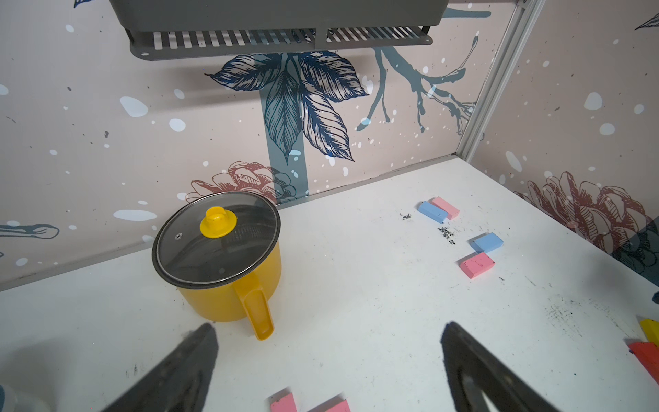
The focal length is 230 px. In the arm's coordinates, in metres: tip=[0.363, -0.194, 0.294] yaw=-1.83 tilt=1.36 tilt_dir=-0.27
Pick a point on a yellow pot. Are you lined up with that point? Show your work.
Yellow pot: pixel (216, 255)
Spot straight below the gripper: below the picture
Offset right in the picture ≈ -0.140 m
Offset up in the picture ≈ 0.153 m
Picture right, in the arm's axes = (cos(yaw), sin(yaw)) = (cos(-1.83), sin(-1.83)) = (-0.256, -0.967)
Picture up, in the arm's axes = (-sin(yaw), cos(yaw)) = (0.967, -0.256)
Move = offset right * picture right + offset up * picture up = -0.140 * (-0.256, -0.967) + 0.153 * (0.967, -0.256) = (0.184, 0.096) m
Goal = tip + move = (0.363, -0.194) + (0.184, 0.096) = (0.547, -0.098) m
Distance to move = sqrt(0.184^2 + 0.096^2) = 0.208 m
Lined up (within 0.02 m)? 0.208 >= 0.02, so no
